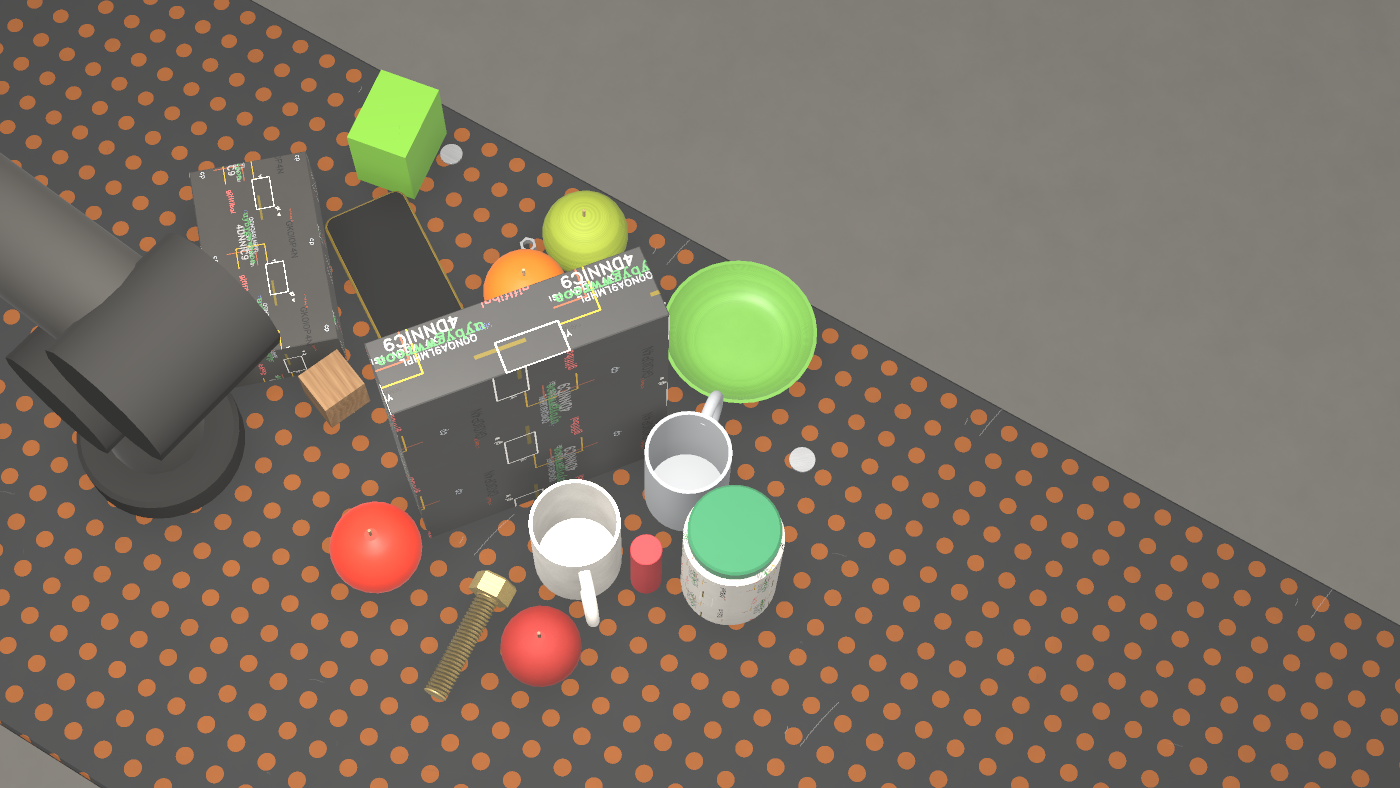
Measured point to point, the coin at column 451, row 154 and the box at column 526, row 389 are 0.41 meters apart.
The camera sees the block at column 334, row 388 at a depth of 1.71 meters.
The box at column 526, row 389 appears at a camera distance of 1.50 meters.
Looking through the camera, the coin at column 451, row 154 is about 1.83 meters away.
